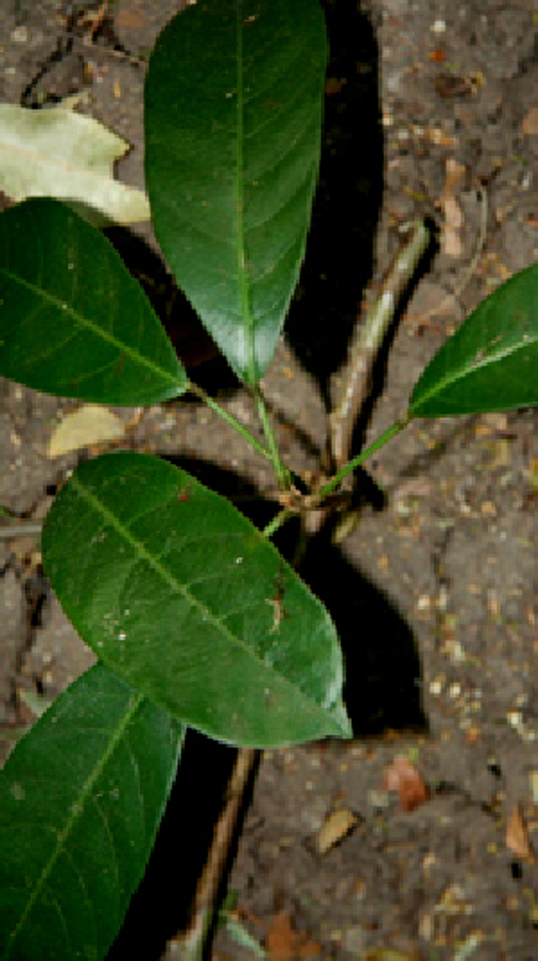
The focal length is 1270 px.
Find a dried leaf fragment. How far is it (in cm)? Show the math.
Location: (452, 208)
Endpoints: (452, 158), (452, 255)
Span in the image = 255 - 158 = 97 px
True span ≈ 3.0 cm
Distance from the camera = focal length * true span / span in the image = 1270 * 3.0 / 97 = 39.3 cm
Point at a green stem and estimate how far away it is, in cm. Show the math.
Location: (271, 441)
Endpoints: (255, 388), (286, 488)
Span in the image = sqrt((286 - 255)^2 + (488 - 388)^2) = 105 px
True span ≈ 2.6 cm
Distance from the camera = focal length * true span / span in the image = 1270 * 2.6 / 105 = 31.4 cm
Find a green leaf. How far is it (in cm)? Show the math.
Location: (192, 603)
Endpoints: (67, 484), (343, 735)
Span in the image = sqrt((343 - 67)^2 + (735 - 484)^2) = 373 px
True span ≈ 8.4 cm
Distance from the camera = focal length * true span / span in the image = 1270 * 8.4 / 373 = 28.6 cm
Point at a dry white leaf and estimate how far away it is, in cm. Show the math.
Location: (85, 429)
Endpoints: (49, 443), (119, 418)
Span in the image = sqrt((119 - 49)^2 + (443 - 418)^2) = 74 px
True span ≈ 2.3 cm
Distance from the camera = focal length * true span / span in the image = 1270 * 2.3 / 74 = 39.5 cm
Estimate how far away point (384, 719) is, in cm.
39.3
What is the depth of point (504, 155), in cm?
39.2
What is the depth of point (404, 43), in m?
0.390
